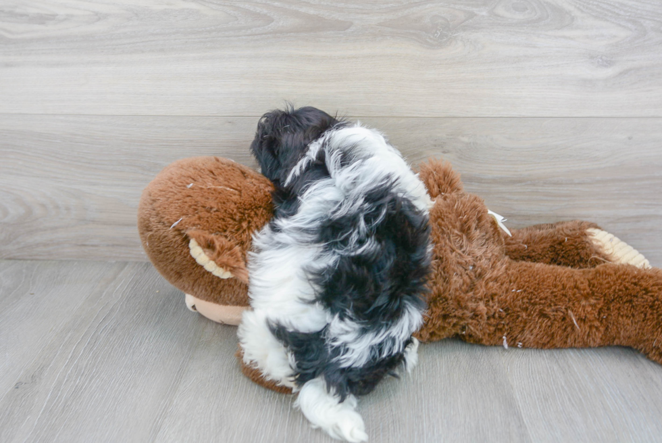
> Planning a pinch grasp on the brown stuffed animal @ (463, 266): how wide is it? Measure in millimeters.
166
